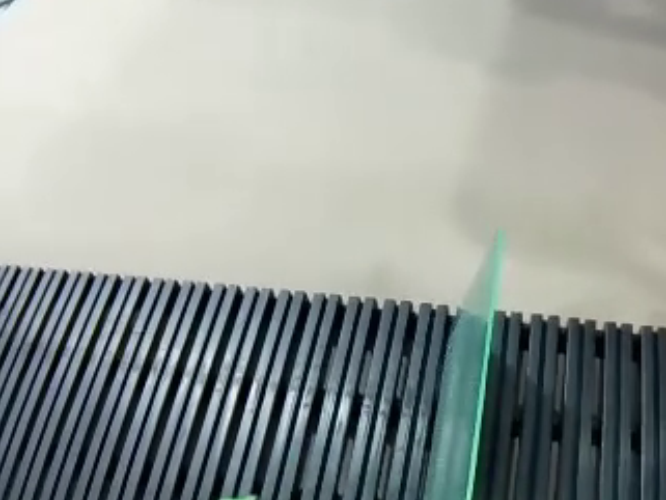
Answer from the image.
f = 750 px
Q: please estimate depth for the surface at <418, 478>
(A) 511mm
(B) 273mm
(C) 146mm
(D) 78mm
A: (B) 273mm
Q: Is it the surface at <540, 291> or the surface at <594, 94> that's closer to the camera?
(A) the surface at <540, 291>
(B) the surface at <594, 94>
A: (A) the surface at <540, 291>
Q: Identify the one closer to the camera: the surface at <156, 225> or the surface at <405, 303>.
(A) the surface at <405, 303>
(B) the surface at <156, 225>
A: (A) the surface at <405, 303>
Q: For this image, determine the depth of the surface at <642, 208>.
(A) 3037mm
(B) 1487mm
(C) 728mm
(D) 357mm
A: (D) 357mm
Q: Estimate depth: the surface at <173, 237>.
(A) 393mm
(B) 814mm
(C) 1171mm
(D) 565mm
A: (A) 393mm
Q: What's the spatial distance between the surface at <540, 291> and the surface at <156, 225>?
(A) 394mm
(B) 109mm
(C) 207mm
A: (C) 207mm
